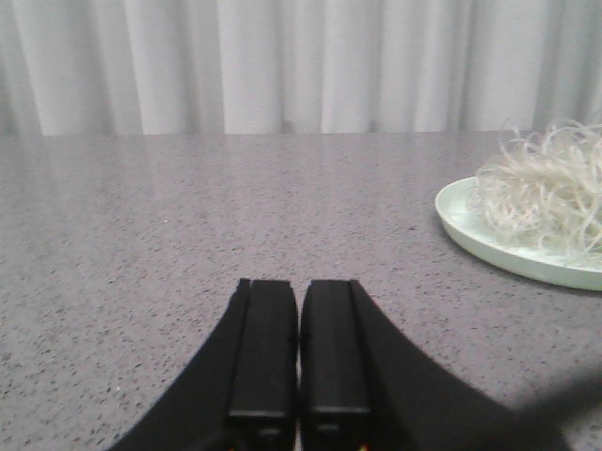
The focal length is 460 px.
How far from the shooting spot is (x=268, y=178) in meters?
0.518

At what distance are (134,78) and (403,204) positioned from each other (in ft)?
1.515

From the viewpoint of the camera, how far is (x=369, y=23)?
2.179ft

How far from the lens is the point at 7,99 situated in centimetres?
71.0

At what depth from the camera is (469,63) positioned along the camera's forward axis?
0.704 m

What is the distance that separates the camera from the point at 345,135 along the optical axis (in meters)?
0.692

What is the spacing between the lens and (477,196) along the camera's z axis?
16.01 inches

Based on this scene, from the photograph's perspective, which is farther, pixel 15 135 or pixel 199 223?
pixel 15 135

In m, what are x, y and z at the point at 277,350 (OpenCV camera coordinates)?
(-0.004, 0.027, 0.085)

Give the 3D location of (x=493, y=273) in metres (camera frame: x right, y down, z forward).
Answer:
(0.132, 0.048, 0.319)

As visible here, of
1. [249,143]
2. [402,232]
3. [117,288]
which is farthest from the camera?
[249,143]

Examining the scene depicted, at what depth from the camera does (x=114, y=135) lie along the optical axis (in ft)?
2.363

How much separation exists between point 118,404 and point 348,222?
23.7 centimetres

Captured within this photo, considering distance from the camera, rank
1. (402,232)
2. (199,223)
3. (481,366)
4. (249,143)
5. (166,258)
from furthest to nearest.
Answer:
(249,143) → (199,223) → (402,232) → (166,258) → (481,366)

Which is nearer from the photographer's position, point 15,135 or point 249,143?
point 249,143

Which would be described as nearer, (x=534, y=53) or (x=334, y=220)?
(x=334, y=220)

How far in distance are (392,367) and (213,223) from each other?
0.343m

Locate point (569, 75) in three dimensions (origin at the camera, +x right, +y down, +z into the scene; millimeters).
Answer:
(405, -195, 704)

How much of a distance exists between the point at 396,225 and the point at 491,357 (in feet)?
0.542

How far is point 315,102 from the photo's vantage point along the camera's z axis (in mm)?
715

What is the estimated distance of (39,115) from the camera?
70.2 centimetres

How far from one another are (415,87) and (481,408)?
2.223ft

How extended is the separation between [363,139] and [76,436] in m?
0.543
